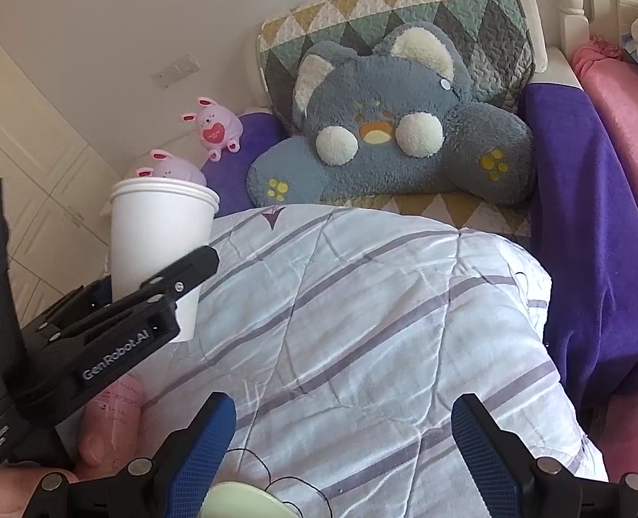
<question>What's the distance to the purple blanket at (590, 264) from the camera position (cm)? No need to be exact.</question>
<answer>About 29 cm</answer>
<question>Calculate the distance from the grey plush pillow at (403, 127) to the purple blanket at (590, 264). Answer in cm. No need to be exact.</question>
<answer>About 44 cm</answer>
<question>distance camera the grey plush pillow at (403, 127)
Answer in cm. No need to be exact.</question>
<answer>About 62 cm</answer>
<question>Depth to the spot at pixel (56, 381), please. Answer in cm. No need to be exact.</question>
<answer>About 9 cm</answer>
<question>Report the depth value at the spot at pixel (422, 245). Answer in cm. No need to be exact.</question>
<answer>About 23 cm</answer>
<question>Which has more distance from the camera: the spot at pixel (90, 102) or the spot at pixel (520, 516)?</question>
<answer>The spot at pixel (90, 102)</answer>
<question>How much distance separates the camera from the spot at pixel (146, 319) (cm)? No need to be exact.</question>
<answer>About 13 cm</answer>
